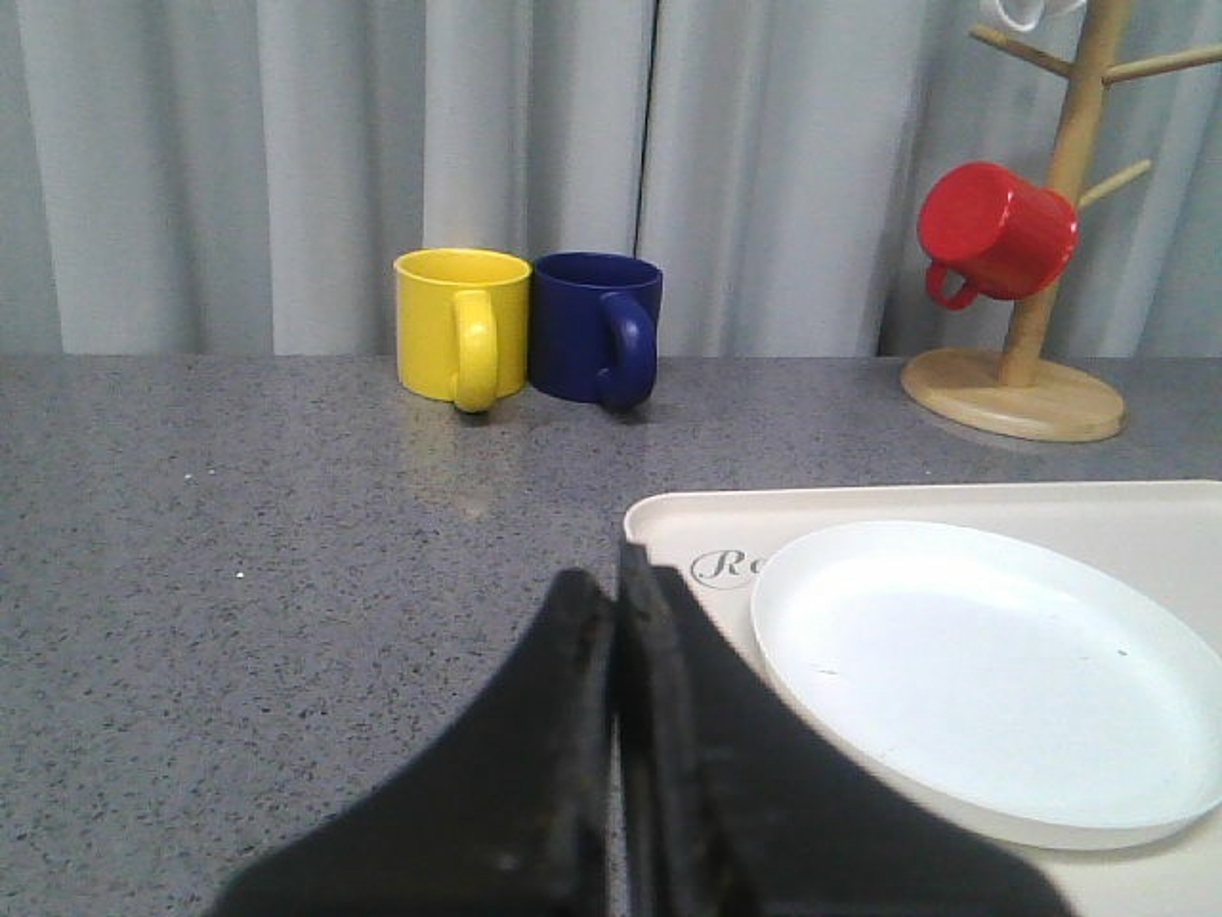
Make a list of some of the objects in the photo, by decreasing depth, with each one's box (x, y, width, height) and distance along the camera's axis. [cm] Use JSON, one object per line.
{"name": "wooden mug tree", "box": [901, 0, 321, 441], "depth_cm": 65.8}
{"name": "dark blue mug", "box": [527, 252, 136, 159], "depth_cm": 59.9}
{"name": "yellow mug", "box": [393, 248, 138, 165], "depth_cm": 56.6}
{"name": "red mug", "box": [918, 162, 161, 147], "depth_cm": 55.6}
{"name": "white tray", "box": [624, 481, 598, 436], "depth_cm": 50.0}
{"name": "white plate", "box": [750, 522, 472, 328], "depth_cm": 37.7}

